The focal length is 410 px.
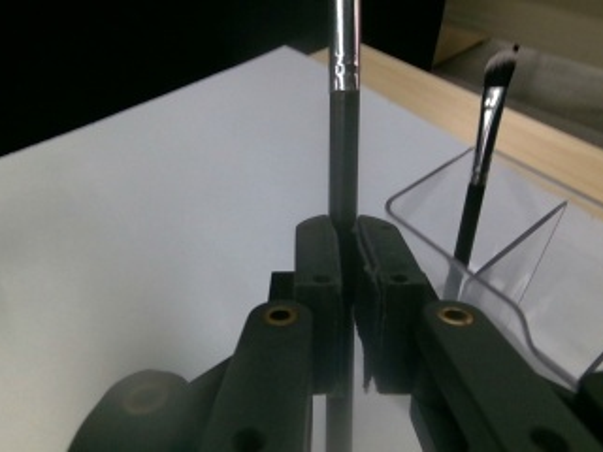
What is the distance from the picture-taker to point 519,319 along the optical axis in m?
0.12

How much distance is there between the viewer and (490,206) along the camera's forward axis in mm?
287

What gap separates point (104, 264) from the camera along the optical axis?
291 mm

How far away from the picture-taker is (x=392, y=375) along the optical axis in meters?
0.08

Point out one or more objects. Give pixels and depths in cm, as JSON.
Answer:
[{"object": "handle", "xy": [342, 151], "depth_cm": 8.5}]

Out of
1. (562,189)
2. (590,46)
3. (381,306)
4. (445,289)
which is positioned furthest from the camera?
(590,46)

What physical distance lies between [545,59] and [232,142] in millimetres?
1863

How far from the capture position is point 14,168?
39.1cm

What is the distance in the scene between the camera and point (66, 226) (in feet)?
1.06

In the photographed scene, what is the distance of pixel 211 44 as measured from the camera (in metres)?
0.75

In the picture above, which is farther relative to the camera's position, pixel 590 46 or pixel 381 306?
pixel 590 46

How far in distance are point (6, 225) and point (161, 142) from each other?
14.5 centimetres

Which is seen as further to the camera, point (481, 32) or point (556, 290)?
point (481, 32)

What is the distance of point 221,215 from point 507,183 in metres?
0.22

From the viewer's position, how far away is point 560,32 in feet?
3.94

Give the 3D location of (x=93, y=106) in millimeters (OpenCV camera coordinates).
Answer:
(-343, -197, 674)

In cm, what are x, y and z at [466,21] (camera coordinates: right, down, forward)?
(58.1, -72.0, 142.2)

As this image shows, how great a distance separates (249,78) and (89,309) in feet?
1.01
